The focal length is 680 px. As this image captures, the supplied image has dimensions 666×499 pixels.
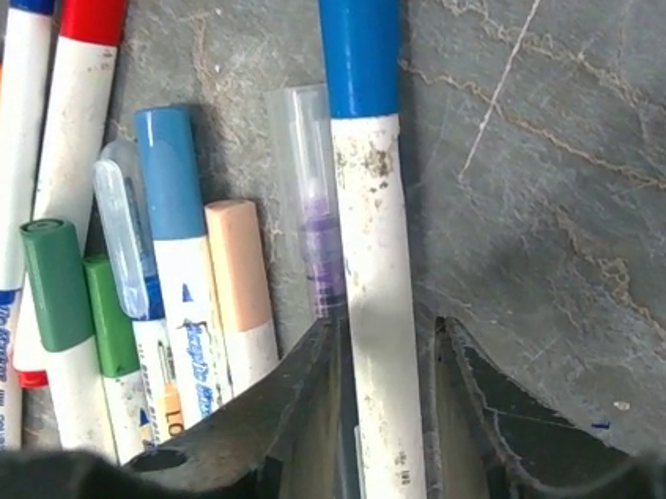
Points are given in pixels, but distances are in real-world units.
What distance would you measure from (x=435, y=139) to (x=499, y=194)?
19mm

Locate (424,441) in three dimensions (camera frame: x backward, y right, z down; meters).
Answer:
(-0.172, 0.024, 0.049)

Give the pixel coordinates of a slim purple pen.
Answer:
(317, 221)

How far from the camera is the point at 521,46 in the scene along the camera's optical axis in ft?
0.469

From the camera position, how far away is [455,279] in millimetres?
160

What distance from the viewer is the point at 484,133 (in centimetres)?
15.0

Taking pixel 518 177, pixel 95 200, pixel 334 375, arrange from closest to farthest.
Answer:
1. pixel 334 375
2. pixel 518 177
3. pixel 95 200

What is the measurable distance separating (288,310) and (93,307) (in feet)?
0.157

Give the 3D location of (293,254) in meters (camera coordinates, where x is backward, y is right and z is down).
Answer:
(-0.168, -0.009, 0.001)

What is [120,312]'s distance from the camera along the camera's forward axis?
0.570 ft

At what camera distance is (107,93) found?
165 mm

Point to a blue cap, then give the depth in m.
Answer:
(361,30), 0.123 m

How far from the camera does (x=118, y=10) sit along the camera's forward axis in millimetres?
158

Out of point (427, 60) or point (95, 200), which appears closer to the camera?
point (427, 60)

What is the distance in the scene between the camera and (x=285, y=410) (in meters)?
0.093

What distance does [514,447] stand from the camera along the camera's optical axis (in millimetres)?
77

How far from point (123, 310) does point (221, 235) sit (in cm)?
3.2

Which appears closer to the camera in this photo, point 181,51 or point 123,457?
point 181,51

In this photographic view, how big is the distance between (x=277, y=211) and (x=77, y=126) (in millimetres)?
49
